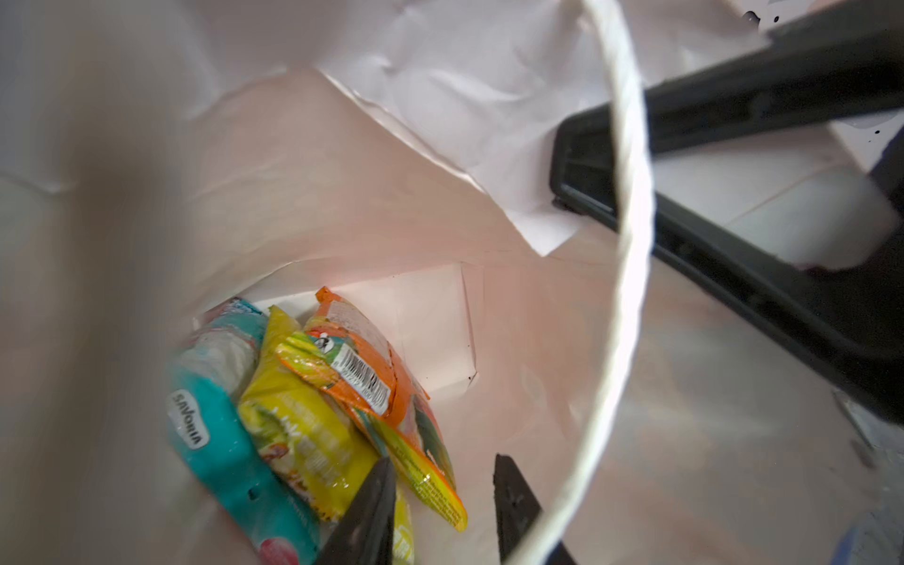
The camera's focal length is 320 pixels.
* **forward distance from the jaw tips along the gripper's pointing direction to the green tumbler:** no green tumbler visible
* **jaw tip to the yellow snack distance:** 3.2 inches
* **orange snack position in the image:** (372,372)
